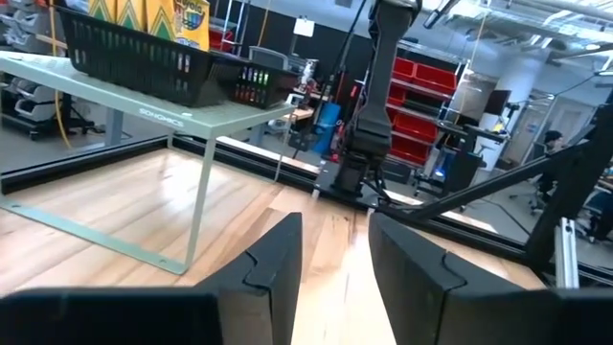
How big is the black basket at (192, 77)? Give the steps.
Real size ≈ 25.6 cm
Edges: (66, 40), (284, 101)
Size in pixels = √((284 - 66)² + (101 - 40)²) = 226 px
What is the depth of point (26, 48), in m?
2.063
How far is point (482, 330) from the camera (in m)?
0.047
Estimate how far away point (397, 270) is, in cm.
7.9
